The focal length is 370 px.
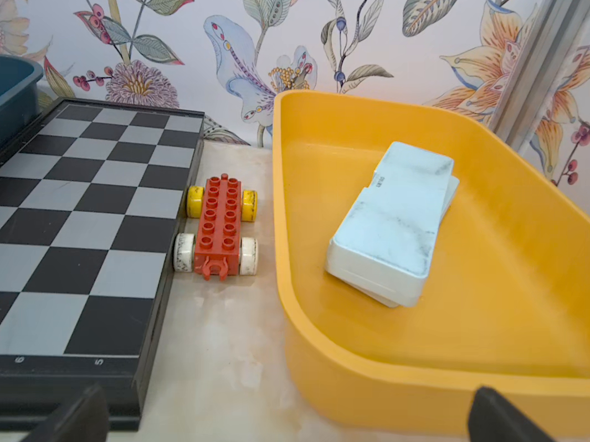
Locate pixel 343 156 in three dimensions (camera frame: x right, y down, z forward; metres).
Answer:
(0.060, -0.077, 0.463)

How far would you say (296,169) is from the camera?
1.374ft

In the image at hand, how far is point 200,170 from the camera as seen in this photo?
399 mm

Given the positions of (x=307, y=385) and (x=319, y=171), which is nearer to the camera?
(x=307, y=385)

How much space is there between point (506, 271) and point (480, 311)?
0.213 ft

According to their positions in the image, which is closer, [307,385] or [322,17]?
[307,385]

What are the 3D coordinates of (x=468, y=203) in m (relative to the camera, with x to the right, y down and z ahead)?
(0.193, -0.019, 0.418)

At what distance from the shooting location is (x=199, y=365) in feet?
0.75

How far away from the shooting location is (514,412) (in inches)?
3.30

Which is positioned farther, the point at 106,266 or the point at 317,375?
the point at 106,266

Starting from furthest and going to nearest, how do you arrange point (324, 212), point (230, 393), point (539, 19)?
1. point (539, 19)
2. point (324, 212)
3. point (230, 393)

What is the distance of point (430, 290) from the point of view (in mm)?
309

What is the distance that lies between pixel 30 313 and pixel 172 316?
3.18 inches

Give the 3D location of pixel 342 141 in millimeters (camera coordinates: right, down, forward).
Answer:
(59, -94, 463)

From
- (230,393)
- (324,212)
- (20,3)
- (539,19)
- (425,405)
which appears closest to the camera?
(425,405)

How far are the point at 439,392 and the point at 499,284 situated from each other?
200 millimetres

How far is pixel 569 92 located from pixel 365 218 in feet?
1.09

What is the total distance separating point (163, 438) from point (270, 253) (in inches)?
5.90

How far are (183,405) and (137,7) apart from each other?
39.7 cm

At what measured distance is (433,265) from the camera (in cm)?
33.5

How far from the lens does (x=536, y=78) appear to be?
0.45 m

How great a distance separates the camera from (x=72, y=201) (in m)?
0.27

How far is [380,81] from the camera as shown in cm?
46.6
